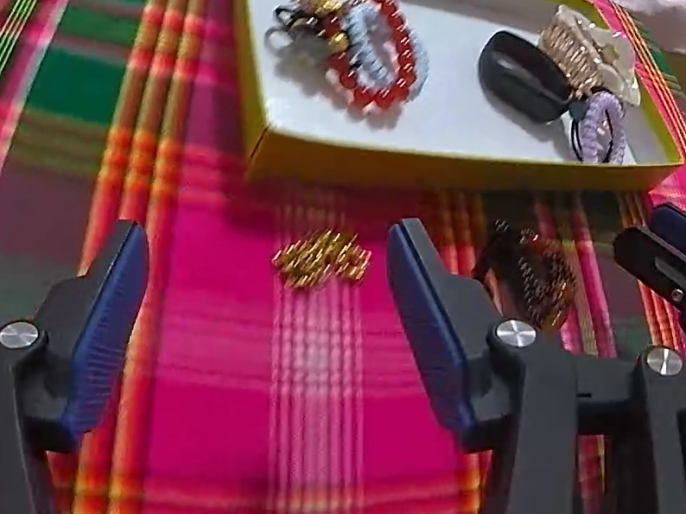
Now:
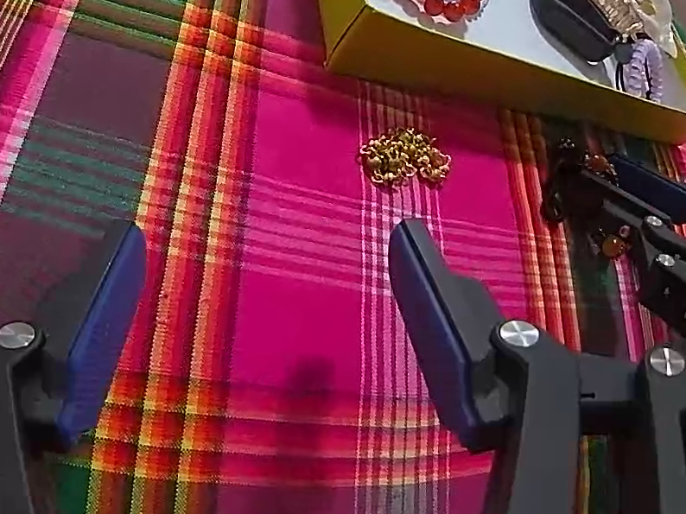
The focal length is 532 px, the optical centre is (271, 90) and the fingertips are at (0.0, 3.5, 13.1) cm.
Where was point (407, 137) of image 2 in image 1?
[326, 238]
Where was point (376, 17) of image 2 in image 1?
[276, 137]
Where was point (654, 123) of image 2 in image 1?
[615, 179]
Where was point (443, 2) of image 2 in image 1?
[371, 92]
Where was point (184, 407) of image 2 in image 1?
[109, 493]
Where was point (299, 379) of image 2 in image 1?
[212, 470]
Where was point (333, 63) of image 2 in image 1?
[250, 172]
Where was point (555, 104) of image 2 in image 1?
[494, 181]
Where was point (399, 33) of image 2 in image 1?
[303, 148]
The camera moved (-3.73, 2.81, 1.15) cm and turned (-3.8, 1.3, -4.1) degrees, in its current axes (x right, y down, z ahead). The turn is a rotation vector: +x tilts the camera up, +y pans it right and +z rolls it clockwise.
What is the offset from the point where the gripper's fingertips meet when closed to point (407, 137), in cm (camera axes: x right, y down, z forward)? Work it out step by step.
Same point in image 1: (326, 238)
Lens distortion: small
With the camera's turn undone = (326, 238) rotated by (3.8, -1.3, 4.1) degrees = (304, 203)
Shift in x = 304 - 407 = -103 px
Pixels from centre = 304 - 271 = 33 px
Depth = (focal length * move right - pixels from centre * move ahead) / shift = (532 * (-3.73) - 33 * 1.15) / (-103) = (-1984.36 - 37.95) / (-103) = -2022.31 / (-103) = 19.6 cm
Right of the camera: about 5.2 cm
Down from the camera: about 1.8 cm
Offset = (right, down, depth) - fingertips = (5.2, 1.8, 19.6) - (0.0, 3.5, 13.1) = (5.2, -1.7, 6.5) cm
Between the fingers? no
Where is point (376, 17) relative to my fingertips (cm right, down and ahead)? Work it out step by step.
Same point in image 1: (276, 137)
Lens distortion: small
With the camera's turn undone = (276, 137) rotated by (3.8, -1.3, 4.1) degrees = (262, 101)
Shift in x = 262 - 376 = -114 px
Pixels from centre = 262 - 271 = -9 px
Depth = (focal length * move right - pixels from centre * move ahead) / shift = (532 * (-3.73) - (-9) * 1.15) / (-114) = (-1984.36 - (-10.35)) / (-114) = -1974.01 / (-114) = 17.3 cm
Right of the camera = (x - centre x) * depth / focal length = (376 - 271) * 17.3 / 532 = 3.4 cm
Down from the camera = (y - centre y) * depth / focal length = (17 - 90) * 17.3 / 532 = -2.4 cm
Offset = (right, down, depth) - fingertips = (3.4, -2.4, 17.3) - (0.0, 3.5, 13.1) = (3.4, -5.9, 4.2) cm
Between the fingers? no
